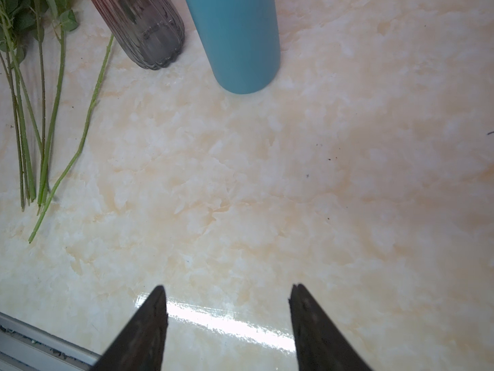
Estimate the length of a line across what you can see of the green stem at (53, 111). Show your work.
Real size: about 32.8 cm
Opposite edges: (41, 204), (64, 32)
Apparent size = sqrt((64 - 41)^2 + (204 - 32)^2) = 174 px
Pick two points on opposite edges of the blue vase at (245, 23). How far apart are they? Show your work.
Real size: about 8.8 cm
Opposite edges: (197, 30), (276, 19)
Apparent size = sqrt((276 - 197)^2 + (30 - 19)^2) = 80 px
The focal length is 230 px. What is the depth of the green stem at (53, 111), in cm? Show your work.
Distance = focal length * real size / apparent size = 230 * 32.8 / 174 = 43.4 cm
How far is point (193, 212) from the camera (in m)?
0.313
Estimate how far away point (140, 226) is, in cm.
32.8
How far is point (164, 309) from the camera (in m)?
0.090
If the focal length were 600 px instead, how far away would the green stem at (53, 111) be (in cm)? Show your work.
Distance = focal length * real size / apparent size = 600 * 32.8 / 174 = 113.1 cm
